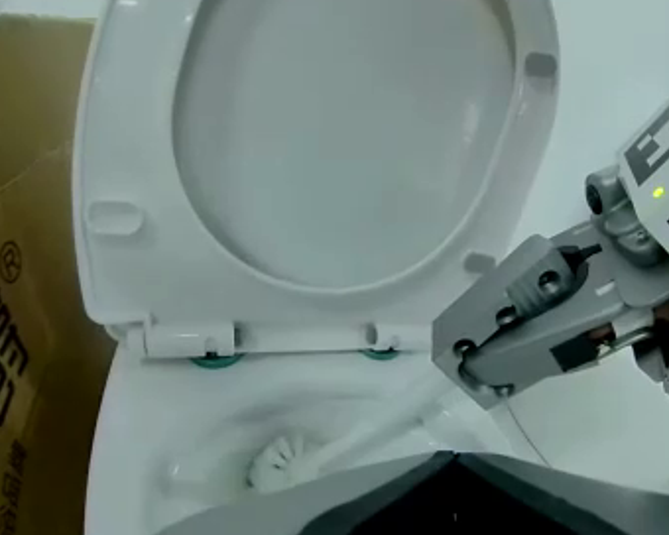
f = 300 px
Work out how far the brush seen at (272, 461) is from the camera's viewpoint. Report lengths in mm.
291 mm
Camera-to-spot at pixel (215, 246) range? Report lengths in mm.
216 mm
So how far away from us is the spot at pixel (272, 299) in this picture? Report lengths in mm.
257 mm
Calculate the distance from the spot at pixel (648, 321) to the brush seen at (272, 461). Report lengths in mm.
351 mm
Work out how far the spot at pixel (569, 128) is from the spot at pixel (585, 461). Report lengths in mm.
844 mm
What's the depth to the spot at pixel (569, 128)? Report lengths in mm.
471 mm
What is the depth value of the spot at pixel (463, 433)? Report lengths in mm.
245 mm
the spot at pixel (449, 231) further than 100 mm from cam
yes
